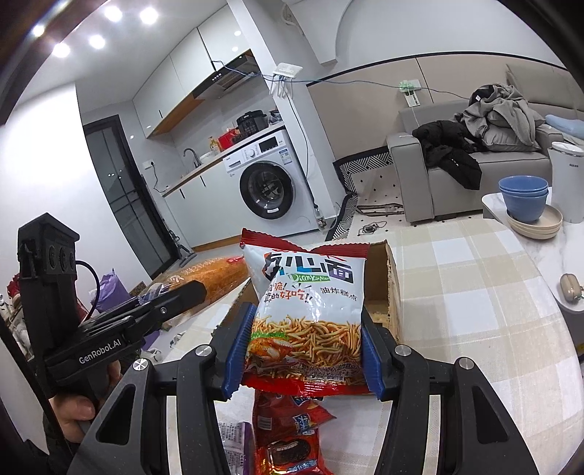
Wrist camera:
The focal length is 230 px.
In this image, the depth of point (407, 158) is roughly 1.32 m.
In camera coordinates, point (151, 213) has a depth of 2.91 m.
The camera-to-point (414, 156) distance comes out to 1.30 m.
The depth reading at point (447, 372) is 0.06 m.
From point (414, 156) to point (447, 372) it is 1.59 m.
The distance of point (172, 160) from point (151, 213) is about 0.95 m.
